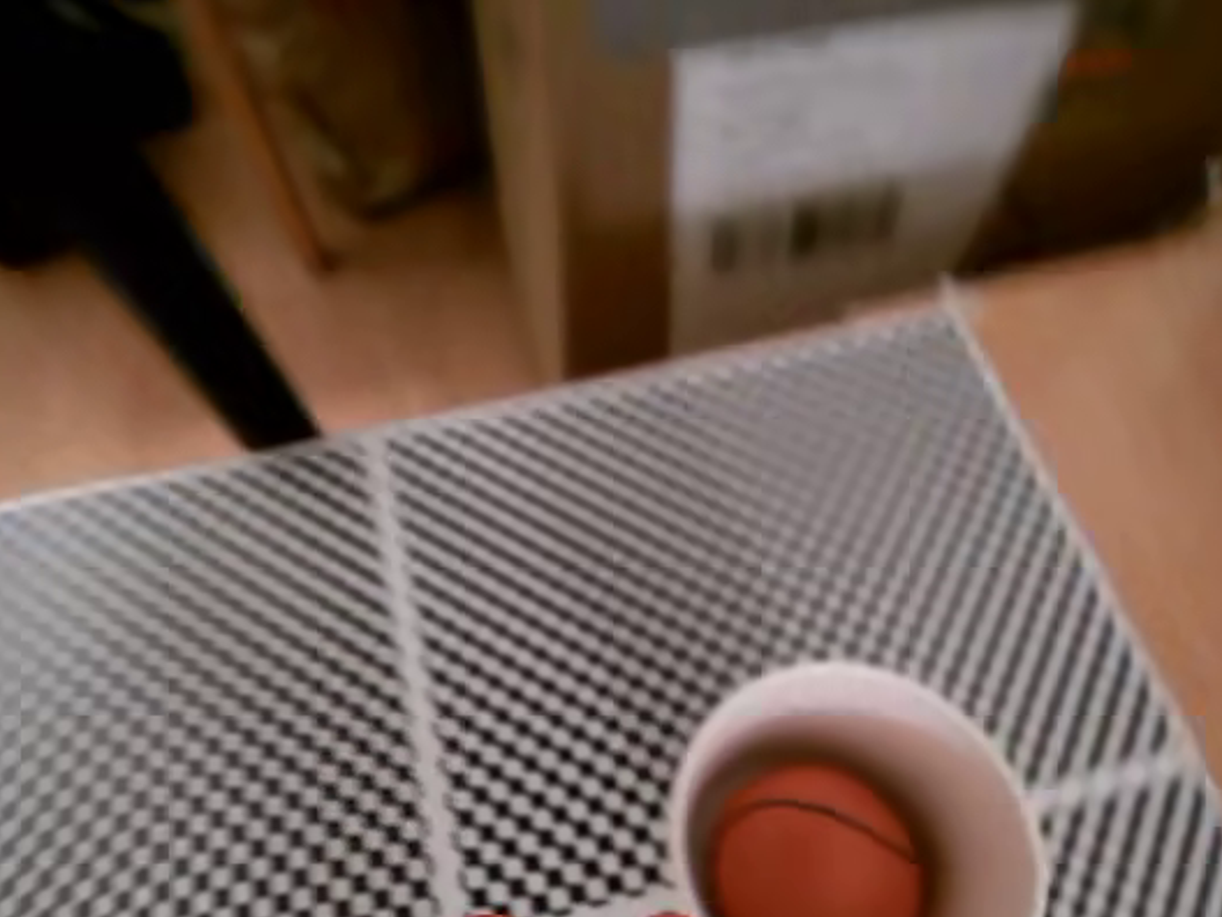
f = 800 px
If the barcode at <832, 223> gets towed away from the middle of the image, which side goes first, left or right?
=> right
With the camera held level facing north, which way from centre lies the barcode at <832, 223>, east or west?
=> east
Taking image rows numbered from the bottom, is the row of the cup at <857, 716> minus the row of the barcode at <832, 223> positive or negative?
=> negative
